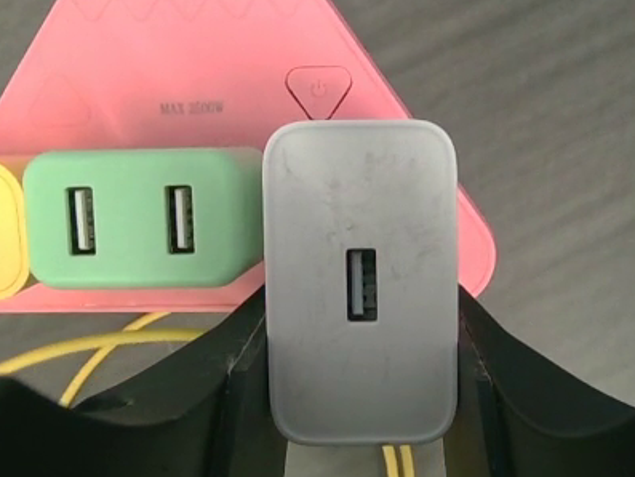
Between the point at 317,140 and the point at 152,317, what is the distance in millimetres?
113

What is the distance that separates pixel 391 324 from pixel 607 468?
5.8 centimetres

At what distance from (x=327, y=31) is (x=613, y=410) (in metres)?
0.11

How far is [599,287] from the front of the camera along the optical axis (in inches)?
7.13

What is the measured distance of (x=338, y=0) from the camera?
19.3cm

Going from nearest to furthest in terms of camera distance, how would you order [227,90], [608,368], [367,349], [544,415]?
[544,415] < [367,349] < [227,90] < [608,368]

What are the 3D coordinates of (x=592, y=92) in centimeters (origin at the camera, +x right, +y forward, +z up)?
(8.4, 18.2, 4.5)

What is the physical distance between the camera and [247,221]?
4.48 inches

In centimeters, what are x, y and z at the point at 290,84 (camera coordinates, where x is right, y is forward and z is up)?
(-0.6, 15.0, 3.7)

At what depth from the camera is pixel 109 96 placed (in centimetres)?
15.4

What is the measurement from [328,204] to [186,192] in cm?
2.8

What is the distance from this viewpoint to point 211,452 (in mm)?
74

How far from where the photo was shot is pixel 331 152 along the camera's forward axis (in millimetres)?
101

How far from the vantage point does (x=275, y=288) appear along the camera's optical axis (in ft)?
0.34

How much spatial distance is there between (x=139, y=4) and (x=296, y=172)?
0.08 metres

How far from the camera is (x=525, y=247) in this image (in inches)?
7.24

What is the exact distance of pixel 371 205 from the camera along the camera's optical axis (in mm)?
101

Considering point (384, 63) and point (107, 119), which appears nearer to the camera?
point (107, 119)

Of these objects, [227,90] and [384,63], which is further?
[384,63]

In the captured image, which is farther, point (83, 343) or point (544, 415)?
point (83, 343)

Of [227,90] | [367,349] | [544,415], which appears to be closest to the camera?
[544,415]

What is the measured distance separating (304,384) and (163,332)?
0.10 metres

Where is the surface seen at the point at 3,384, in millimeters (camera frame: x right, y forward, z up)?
(-19, 41, -9)
